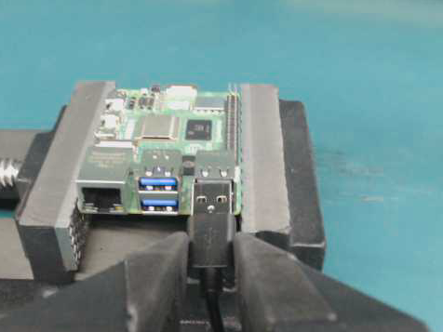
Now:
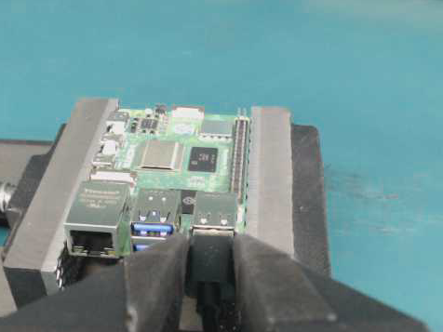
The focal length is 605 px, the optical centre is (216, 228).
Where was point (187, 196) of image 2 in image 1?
[187, 160]
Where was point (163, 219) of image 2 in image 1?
[167, 174]
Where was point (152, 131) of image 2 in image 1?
[149, 107]
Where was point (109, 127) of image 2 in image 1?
[108, 105]
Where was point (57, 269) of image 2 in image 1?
[69, 226]
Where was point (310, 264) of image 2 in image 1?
[303, 216]
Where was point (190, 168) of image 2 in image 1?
[187, 137]
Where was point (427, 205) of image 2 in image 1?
[408, 176]
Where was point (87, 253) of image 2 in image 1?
[97, 210]
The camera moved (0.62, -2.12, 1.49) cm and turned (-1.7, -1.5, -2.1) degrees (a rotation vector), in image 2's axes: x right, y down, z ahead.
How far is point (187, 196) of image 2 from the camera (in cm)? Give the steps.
In image 1: (187, 160)
Lens distortion: small
With the camera's turn undone = (187, 160) rotated by (1.7, 1.5, 2.1) degrees = (206, 141)
Parallax in y = 141 - 196 = -55 px
Pixels from centre = 141 - 228 = -87 px
Depth = (focal length * move down - pixels from centre * move ahead) / parallax = (605 * (-2.12) - (-87) * 1.49) / (-55) = (-1282.6 - (-129.63)) / (-55) = -1152.97 / (-55) = 21.0 cm
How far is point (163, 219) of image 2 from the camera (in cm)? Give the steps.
In image 1: (167, 174)
Lens distortion: small
With the camera's turn undone = (167, 174) rotated by (1.7, 1.5, 2.1) degrees = (185, 154)
Parallax in y = 154 - 219 = -65 px
Pixels from centre = 154 - 228 = -74 px
Depth = (focal length * move down - pixels from centre * move ahead) / parallax = (605 * (-2.12) - (-74) * 1.49) / (-65) = (-1282.6 - (-110.26)) / (-65) = -1172.34 / (-65) = 18.0 cm
